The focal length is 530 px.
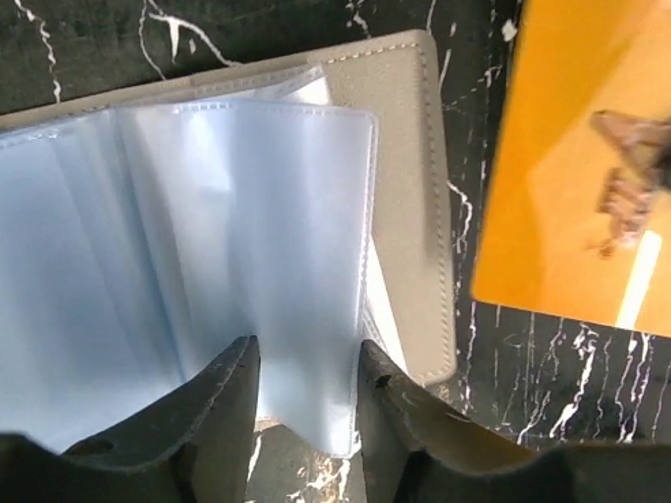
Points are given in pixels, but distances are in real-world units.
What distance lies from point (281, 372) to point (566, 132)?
9.7 cm

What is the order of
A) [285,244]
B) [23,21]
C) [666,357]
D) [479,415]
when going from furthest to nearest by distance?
[666,357]
[479,415]
[285,244]
[23,21]

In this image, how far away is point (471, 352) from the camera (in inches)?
8.62

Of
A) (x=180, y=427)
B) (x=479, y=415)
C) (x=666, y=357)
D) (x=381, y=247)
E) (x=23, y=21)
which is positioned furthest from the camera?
(x=666, y=357)

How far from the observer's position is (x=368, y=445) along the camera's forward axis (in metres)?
0.12

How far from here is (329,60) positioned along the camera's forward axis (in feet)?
0.51

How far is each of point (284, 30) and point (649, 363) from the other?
0.936 ft

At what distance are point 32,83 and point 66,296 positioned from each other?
0.162 ft

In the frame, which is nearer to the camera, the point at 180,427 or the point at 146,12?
the point at 180,427

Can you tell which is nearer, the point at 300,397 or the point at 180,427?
the point at 180,427

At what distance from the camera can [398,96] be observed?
6.63 inches

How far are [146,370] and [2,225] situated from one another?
5.1 centimetres

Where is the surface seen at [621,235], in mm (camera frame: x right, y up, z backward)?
(62, 3, -118)

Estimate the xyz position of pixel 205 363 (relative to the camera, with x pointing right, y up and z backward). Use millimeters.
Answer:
(-37, -31, -147)

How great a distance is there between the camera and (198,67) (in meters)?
0.13

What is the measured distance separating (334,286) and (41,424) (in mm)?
86

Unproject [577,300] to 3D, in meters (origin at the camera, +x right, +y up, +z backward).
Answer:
(0.057, -0.012, -0.128)

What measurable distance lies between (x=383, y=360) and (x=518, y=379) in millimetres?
143

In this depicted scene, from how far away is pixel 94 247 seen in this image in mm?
128

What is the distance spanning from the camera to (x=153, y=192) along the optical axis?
0.13m

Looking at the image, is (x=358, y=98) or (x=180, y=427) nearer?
(x=180, y=427)

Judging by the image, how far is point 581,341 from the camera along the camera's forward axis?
264 millimetres

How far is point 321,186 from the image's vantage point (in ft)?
0.47
